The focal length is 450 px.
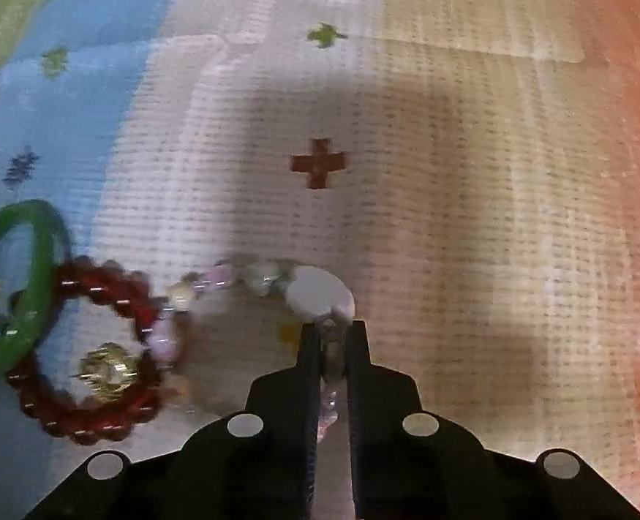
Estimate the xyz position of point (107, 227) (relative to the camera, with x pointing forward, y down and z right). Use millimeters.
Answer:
(155, -11, -80)

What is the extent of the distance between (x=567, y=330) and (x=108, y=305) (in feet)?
0.51

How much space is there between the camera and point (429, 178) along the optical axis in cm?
14.8

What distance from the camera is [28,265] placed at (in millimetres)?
155

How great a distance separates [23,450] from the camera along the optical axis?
0.13 metres

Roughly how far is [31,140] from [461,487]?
0.703 ft

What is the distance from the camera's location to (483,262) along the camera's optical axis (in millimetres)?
138

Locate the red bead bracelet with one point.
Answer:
(85, 362)

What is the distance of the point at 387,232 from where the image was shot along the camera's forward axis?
0.14 meters

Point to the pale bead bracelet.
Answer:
(222,279)

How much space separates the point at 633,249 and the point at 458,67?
9.8cm

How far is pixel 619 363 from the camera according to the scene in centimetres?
12.5

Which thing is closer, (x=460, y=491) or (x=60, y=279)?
(x=460, y=491)

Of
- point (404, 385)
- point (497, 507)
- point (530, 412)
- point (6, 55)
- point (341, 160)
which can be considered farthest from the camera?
point (6, 55)

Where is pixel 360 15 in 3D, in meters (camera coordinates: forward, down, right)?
(0.174, -0.106, 0.017)

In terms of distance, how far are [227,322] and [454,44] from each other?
14.1 cm

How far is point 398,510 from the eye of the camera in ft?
0.22

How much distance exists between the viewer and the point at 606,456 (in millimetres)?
116

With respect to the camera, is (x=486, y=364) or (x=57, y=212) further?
(x=57, y=212)
